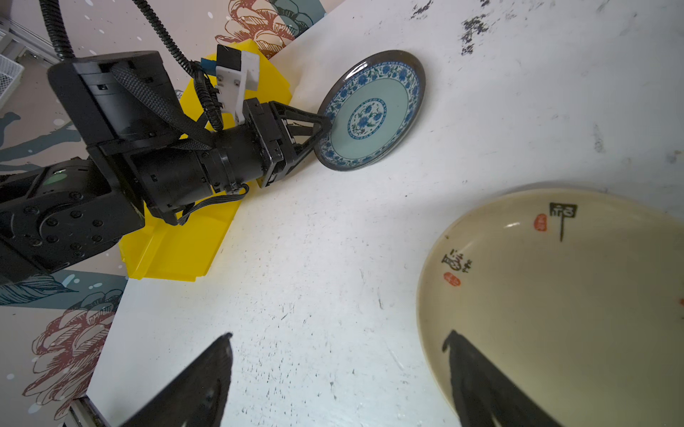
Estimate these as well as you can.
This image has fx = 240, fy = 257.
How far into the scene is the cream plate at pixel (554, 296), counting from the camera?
15.1cm
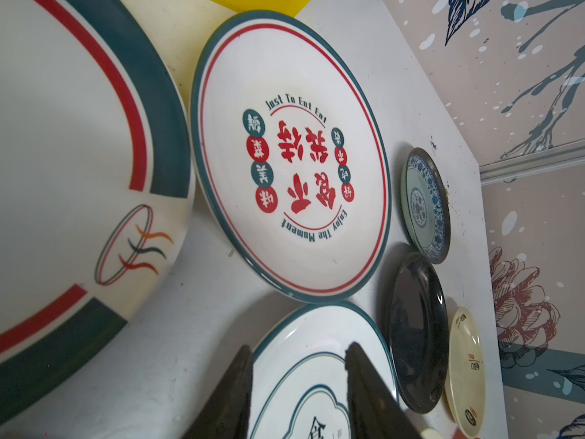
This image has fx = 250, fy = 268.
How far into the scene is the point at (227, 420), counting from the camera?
6.4cm
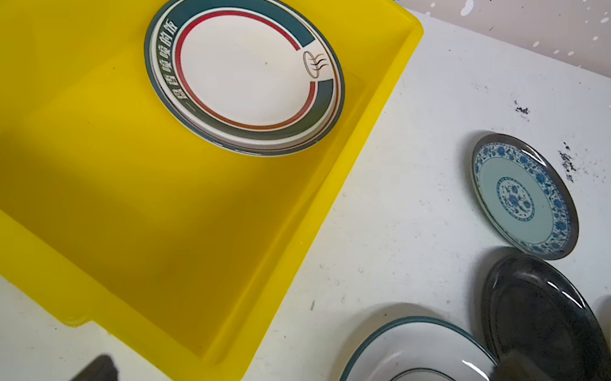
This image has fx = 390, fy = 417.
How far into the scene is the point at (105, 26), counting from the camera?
32.3cm
